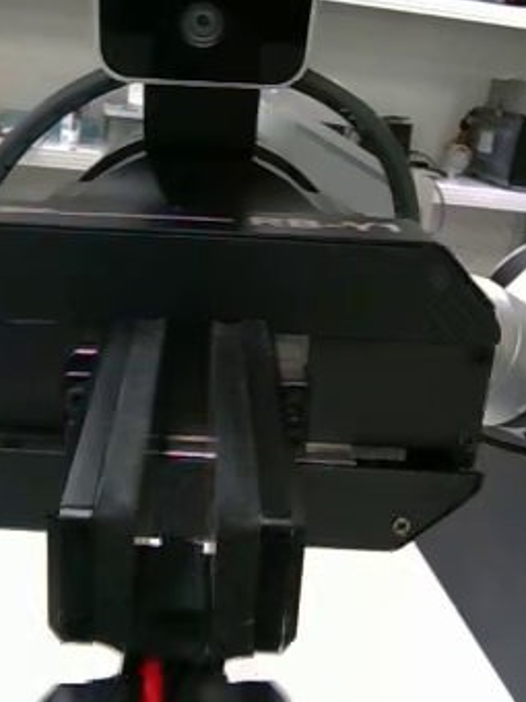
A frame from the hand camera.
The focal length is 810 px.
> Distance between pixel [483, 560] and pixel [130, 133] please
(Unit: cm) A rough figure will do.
Estimated: 161 centimetres.
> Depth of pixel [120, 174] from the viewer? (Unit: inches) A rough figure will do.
Pixel [120, 174] sits about 7 inches away.
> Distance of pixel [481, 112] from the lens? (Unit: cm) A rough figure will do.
298 centimetres.
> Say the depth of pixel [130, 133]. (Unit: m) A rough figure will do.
That's 2.48 metres.
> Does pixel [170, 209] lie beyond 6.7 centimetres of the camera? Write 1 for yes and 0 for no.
1
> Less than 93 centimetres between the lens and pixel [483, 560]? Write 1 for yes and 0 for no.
0
